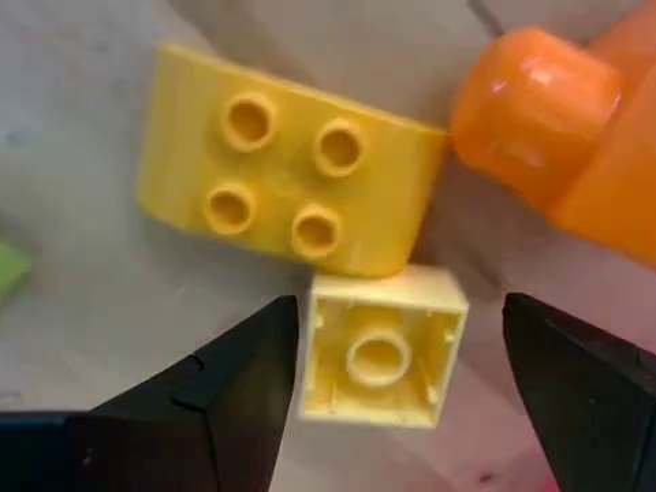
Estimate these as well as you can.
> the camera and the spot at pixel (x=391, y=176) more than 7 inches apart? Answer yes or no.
No.
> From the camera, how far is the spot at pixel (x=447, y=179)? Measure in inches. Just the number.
3.9
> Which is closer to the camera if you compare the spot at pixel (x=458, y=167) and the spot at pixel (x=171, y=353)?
spot at pixel (x=458, y=167)
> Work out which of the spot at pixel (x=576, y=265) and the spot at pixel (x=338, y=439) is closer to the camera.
spot at pixel (x=576, y=265)
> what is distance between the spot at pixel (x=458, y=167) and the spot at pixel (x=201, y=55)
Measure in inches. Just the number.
2.4
